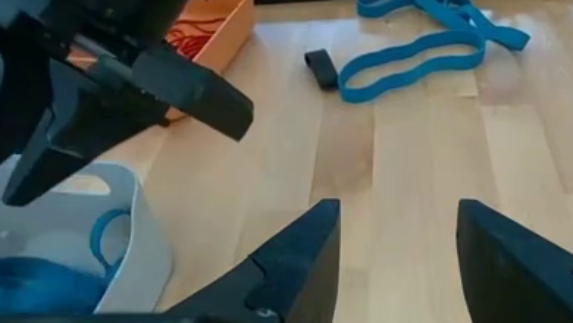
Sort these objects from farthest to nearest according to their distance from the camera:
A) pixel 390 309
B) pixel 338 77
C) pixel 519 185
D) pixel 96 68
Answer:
pixel 338 77 > pixel 519 185 > pixel 390 309 > pixel 96 68

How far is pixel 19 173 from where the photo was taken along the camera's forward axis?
9.52 inches

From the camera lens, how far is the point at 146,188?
403mm

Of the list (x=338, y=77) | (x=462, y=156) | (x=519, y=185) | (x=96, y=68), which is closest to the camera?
(x=96, y=68)

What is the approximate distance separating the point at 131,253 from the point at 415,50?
12.29 inches

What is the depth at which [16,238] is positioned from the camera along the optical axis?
0.372m

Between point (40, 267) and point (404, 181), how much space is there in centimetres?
25.8

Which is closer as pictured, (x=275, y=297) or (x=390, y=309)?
(x=275, y=297)

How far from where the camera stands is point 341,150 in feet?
1.268

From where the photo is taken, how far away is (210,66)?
1.503 feet

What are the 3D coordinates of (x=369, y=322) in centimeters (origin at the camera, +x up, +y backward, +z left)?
(-9.6, -28.6, -5.1)

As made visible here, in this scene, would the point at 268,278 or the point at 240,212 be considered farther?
the point at 240,212

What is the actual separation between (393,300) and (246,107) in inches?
6.10

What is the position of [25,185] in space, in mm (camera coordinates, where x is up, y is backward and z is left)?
(-11, -243, 120)

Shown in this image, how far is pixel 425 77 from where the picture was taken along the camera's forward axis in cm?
42.7

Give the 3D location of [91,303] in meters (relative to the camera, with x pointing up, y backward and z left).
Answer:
(-0.089, -0.329, 0.121)

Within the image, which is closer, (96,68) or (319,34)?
(96,68)

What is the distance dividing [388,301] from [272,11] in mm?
385

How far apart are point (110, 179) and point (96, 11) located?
0.124m

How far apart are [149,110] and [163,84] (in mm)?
58

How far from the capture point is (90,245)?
363mm

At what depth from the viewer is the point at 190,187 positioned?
1.292 ft

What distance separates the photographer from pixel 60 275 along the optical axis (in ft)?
1.139
